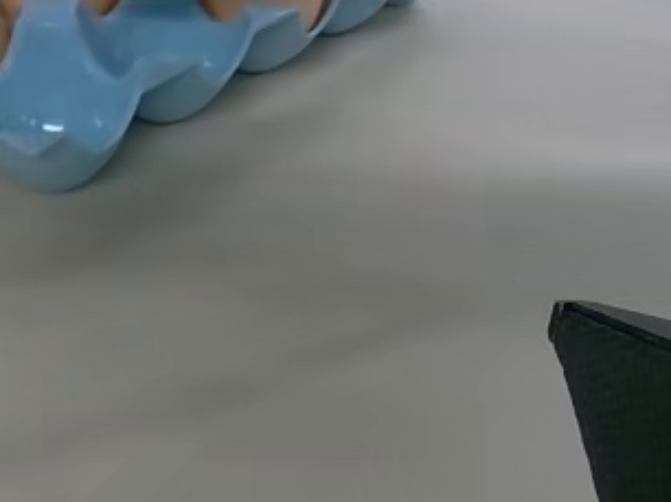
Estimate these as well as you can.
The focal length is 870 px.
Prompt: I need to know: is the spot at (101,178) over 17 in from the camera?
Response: No

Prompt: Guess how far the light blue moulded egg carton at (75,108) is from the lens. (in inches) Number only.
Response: 9.1

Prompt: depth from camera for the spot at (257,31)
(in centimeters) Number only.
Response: 25.6

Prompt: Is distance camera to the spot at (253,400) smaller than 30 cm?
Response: Yes

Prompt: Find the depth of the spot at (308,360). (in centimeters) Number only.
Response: 19.3

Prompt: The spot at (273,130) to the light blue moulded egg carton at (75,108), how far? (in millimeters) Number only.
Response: 63

